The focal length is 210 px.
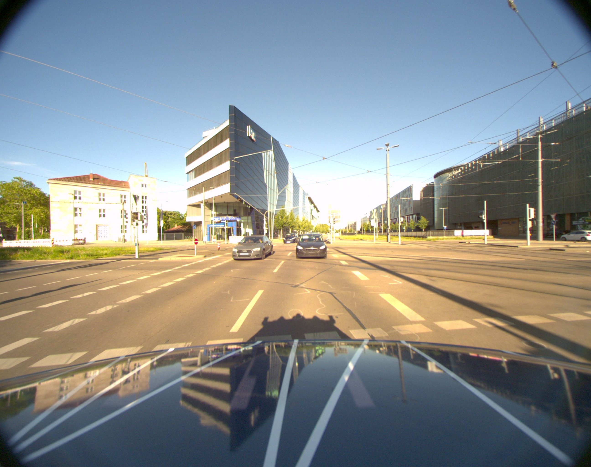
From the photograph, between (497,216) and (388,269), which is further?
(497,216)

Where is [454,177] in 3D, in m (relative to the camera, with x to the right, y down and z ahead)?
(57.75, -21.45, 75.97)

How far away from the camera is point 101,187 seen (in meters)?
45.1

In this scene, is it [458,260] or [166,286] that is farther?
[458,260]

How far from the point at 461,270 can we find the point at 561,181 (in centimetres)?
5494

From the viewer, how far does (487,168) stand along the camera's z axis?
5785cm

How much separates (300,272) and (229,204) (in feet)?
131

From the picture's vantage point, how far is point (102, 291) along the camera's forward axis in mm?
6534

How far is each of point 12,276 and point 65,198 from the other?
1854 inches

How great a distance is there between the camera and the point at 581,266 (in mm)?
8673

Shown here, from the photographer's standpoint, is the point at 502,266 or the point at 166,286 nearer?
the point at 166,286

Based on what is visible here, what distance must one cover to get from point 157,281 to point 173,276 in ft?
2.35

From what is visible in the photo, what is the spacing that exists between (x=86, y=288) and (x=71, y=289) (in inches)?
18.9

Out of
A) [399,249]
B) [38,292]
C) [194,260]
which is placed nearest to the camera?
[38,292]

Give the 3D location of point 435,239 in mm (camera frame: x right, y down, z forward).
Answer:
(21263, 481, 31709)

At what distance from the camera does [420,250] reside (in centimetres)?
1700

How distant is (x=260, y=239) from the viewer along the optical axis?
13.2m

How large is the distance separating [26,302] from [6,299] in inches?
45.0

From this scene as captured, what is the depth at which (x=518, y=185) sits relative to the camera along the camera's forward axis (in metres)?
49.0

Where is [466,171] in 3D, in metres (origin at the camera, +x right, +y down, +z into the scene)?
(56.65, -21.44, 69.10)

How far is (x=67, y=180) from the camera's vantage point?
139ft

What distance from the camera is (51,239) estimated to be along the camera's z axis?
38.0 metres

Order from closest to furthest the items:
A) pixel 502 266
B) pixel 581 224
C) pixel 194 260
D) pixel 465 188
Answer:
pixel 502 266
pixel 194 260
pixel 581 224
pixel 465 188
